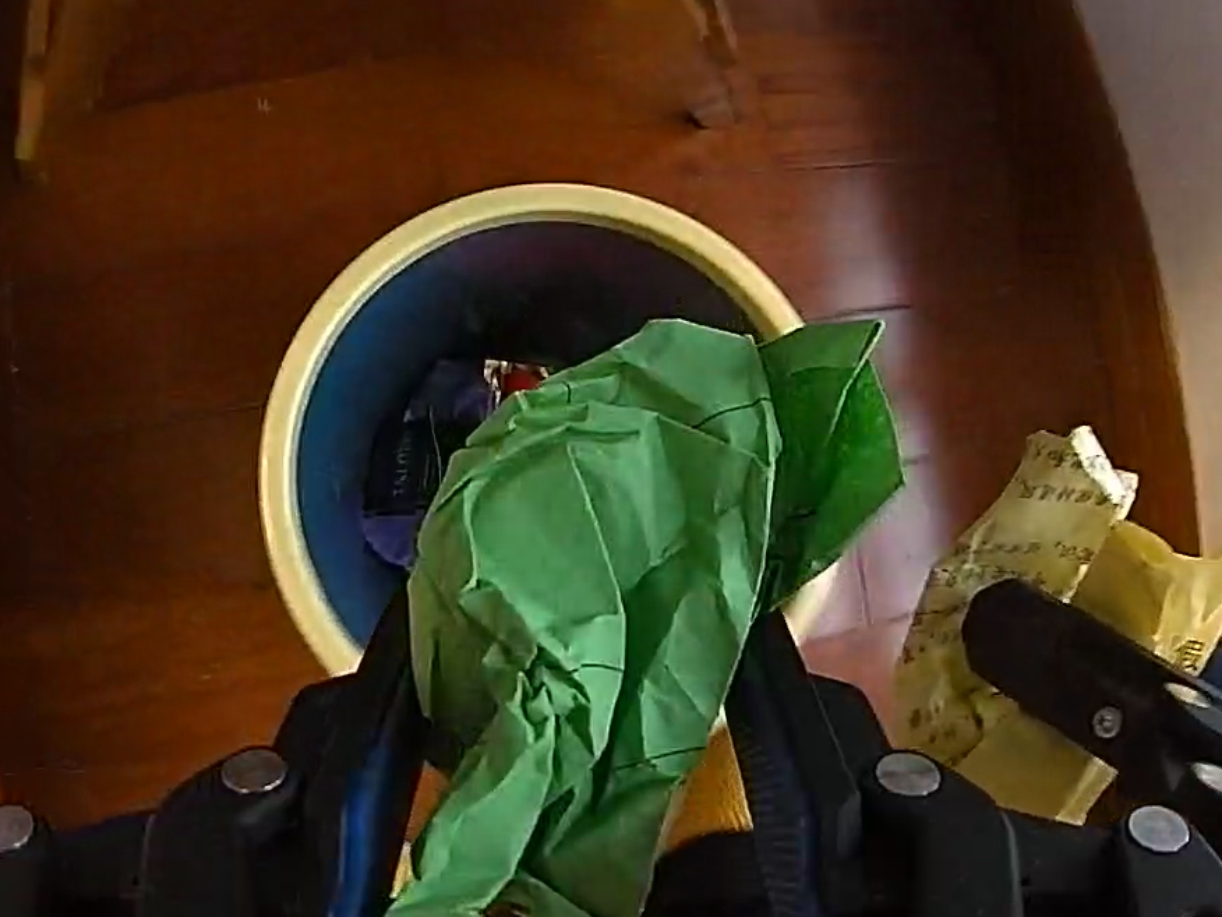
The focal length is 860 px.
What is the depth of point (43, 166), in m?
0.519
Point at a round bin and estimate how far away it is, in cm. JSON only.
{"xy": [307, 413], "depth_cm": 33.3}
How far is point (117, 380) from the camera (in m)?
0.529
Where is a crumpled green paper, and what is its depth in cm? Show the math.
Position in the image: (613, 610)
Opposite edges: (416, 554), (713, 731)
Size in pixels = sqrt((713 - 416)**2 + (731 - 554)**2) = 346 px
Actual size ~ 3.7 cm
Distance from the camera = focal length * actual size / size in pixels = 860 * 3.7 / 346 = 9.2 cm
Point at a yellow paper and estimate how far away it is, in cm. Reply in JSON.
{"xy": [1006, 553], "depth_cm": 13.8}
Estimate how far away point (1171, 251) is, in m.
0.565
